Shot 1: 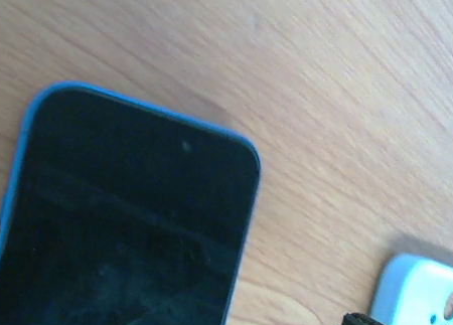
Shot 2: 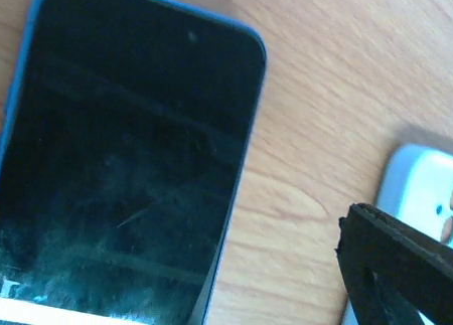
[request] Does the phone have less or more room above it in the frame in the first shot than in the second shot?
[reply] more
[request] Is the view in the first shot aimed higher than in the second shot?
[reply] yes
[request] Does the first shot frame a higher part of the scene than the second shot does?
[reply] yes
